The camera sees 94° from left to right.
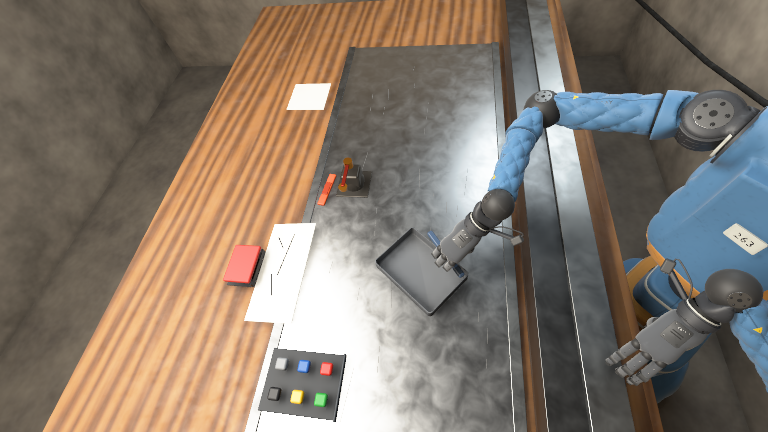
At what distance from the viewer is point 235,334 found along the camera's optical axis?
3.327ft

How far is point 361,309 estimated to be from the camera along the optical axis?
1004 mm

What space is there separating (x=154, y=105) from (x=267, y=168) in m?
2.285

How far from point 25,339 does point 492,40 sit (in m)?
2.900

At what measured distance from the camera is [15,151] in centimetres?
200.4

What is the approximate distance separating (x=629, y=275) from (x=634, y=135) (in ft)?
4.804

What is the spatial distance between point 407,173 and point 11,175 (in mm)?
2265

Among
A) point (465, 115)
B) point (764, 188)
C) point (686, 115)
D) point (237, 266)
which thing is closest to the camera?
point (764, 188)

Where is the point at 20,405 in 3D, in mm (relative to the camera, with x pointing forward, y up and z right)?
(1823, -957, -1836)

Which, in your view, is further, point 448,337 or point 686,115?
point 448,337

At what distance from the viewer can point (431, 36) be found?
1640 mm

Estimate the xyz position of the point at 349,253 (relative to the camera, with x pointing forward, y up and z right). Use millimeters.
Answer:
(1100, -114, -105)

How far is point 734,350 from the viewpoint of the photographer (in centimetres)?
153.2

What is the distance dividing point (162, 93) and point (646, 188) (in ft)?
11.804

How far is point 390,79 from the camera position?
4.940 feet

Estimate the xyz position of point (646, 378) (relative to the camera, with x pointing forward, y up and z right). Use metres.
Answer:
(0.691, -0.311, 0.502)

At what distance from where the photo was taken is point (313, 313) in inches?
39.92

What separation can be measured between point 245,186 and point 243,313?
47.2 cm

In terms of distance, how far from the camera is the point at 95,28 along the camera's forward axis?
2427 millimetres

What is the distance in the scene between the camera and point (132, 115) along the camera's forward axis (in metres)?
2.742

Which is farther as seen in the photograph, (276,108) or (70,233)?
(70,233)

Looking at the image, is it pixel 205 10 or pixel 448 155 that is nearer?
pixel 448 155

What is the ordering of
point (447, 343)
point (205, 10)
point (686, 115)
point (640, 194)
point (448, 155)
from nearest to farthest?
point (686, 115) < point (447, 343) < point (448, 155) < point (640, 194) < point (205, 10)
